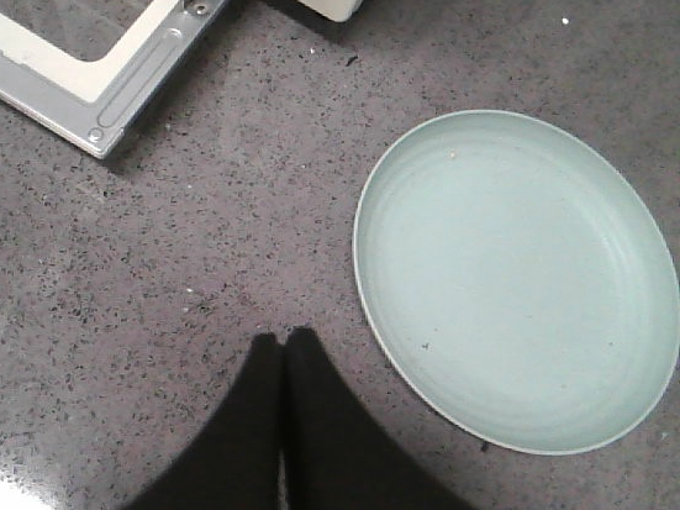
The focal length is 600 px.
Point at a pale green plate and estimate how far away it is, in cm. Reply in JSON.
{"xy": [516, 280], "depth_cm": 36.7}
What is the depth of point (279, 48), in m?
0.399
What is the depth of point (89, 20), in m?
0.375
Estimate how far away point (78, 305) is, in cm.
30.9
